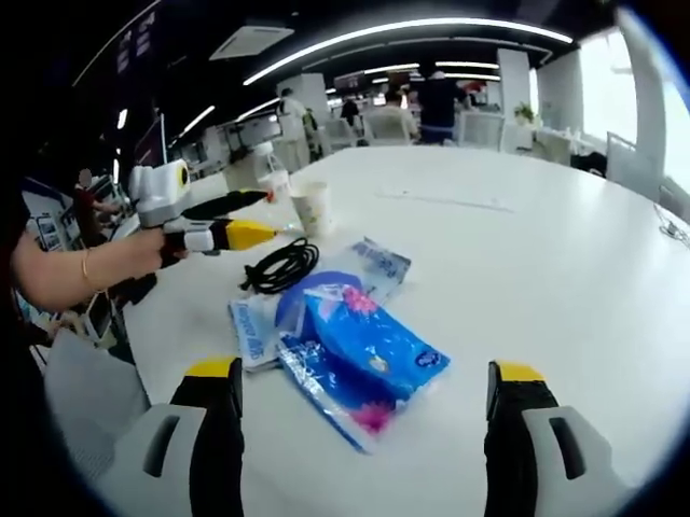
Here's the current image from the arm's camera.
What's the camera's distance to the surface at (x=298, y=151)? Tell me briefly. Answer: 320.8 centimeters, roughly.
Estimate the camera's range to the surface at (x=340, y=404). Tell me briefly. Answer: 16.0 centimeters, roughly.
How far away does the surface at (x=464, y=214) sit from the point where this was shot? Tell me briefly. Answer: Maybe 37.4 centimeters.
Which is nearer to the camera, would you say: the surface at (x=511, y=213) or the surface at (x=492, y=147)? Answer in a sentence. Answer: That would be the surface at (x=511, y=213).
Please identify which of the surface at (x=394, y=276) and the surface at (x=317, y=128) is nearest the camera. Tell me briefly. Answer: The surface at (x=394, y=276).
